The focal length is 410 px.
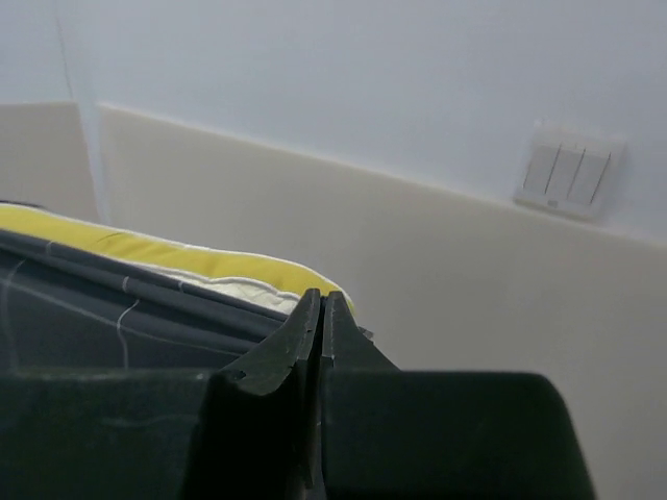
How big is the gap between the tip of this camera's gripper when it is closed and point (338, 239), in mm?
440

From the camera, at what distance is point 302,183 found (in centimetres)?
59.3

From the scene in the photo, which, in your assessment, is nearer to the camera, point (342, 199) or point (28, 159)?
point (342, 199)

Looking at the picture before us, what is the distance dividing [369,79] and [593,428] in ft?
1.610

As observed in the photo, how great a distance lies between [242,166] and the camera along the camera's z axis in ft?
2.119

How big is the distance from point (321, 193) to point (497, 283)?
263mm

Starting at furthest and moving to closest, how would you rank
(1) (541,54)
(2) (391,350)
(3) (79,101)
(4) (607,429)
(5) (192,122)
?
(3) (79,101) → (5) (192,122) → (2) (391,350) → (4) (607,429) → (1) (541,54)

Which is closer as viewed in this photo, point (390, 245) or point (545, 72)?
point (545, 72)

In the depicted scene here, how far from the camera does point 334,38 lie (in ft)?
1.661

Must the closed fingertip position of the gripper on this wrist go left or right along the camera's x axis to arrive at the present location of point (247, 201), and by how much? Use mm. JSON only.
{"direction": "left", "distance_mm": 148}

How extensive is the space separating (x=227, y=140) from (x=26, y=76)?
1.616 feet

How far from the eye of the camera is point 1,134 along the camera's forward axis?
2.321 ft

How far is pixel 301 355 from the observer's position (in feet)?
0.285

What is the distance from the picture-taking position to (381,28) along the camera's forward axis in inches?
18.62

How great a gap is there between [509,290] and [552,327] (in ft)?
0.205

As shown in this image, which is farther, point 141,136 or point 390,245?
point 141,136

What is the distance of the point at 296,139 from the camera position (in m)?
0.583

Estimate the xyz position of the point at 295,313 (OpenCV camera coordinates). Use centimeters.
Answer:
(-1.4, 1.9, 11.9)

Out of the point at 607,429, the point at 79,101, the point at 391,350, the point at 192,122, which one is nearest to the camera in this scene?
the point at 607,429

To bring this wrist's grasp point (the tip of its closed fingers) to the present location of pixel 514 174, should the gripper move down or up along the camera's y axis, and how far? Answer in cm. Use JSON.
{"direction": "up", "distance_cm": 9.9}

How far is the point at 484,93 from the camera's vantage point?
0.438 metres

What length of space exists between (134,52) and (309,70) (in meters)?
0.369

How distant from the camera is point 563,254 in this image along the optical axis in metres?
0.436

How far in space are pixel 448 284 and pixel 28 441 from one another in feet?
1.680

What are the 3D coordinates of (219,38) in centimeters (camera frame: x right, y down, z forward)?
(-18.1, -30.7, 59.6)

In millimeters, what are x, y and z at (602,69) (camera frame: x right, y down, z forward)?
(244, -167, 378)

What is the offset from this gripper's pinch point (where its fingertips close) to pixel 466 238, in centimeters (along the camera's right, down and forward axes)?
(15.3, -3.0, 33.9)
